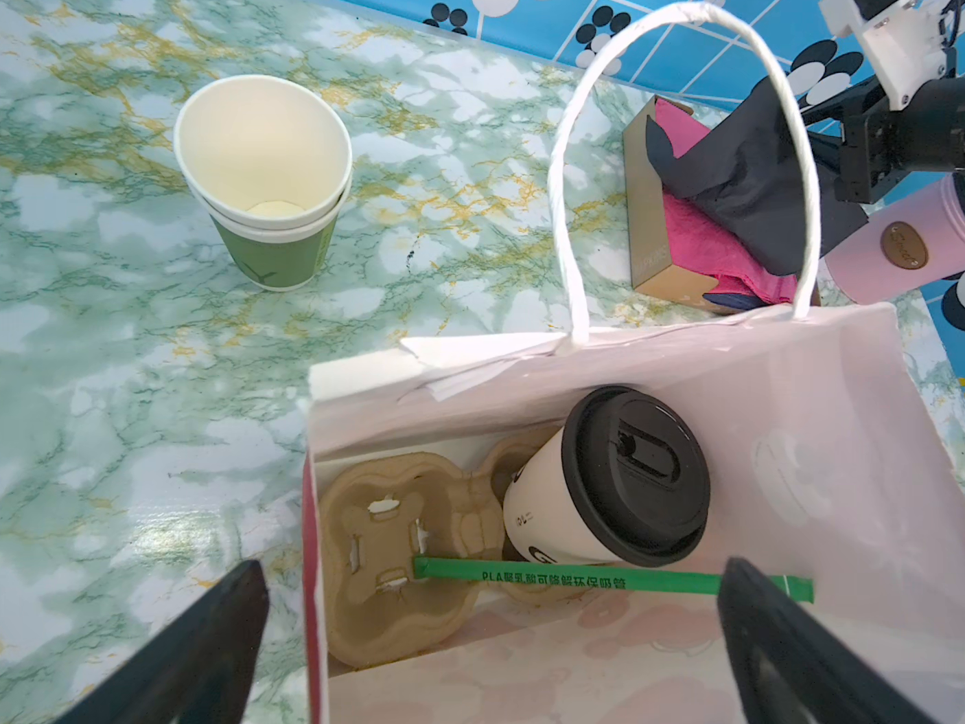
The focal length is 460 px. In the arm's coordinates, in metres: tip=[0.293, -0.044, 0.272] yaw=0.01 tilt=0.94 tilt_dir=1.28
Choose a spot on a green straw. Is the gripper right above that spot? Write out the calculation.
Green straw: at (432, 566)
Where the gripper would land: (347, 554)
Gap right in the picture ~ 0.056 m
Gap up in the picture ~ -0.008 m
Picture right, in the arm's axes = (cos(yaw), sin(yaw)) = (cos(0.01), sin(0.01)) = (1.000, 0.010)
Picture up, in the arm's axes = (-sin(yaw), cos(yaw)) = (-0.010, 1.000)
Move = gap right * picture right + gap up * picture up = 0.056 * (1.000, 0.010) + (-0.008) * (-0.010, 1.000) = (0.056, -0.007) m
Goal = tip + move = (0.293, -0.044) + (0.056, -0.007) = (0.349, -0.051) m
Length of the move = sqrt(0.056**2 + (-0.007)**2) = 0.056 m
Lined up (within 0.02 m)? 0.056 >= 0.02, so no
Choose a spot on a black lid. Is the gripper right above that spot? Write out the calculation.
Black lid: at (633, 457)
Where the gripper would land: (347, 554)
Gap right in the picture ~ 0.120 m
Gap up in the picture ~ 0.043 m
Picture right, in the arm's axes = (cos(yaw), sin(yaw)) = (cos(0.01), sin(0.01)) = (1.000, 0.010)
Picture up, in the arm's axes = (-sin(yaw), cos(yaw)) = (-0.010, 1.000)
Move = gap right * picture right + gap up * picture up = 0.120 * (1.000, 0.010) + 0.043 * (-0.010, 1.000) = (0.120, 0.044) m
Goal = tip + move = (0.293, -0.044) + (0.120, 0.044) = (0.413, 0.000) m
Length of the move = sqrt(0.120**2 + 0.044**2) = 0.128 m
Lined up (within 0.02 m)? 0.128 >= 0.02, so no
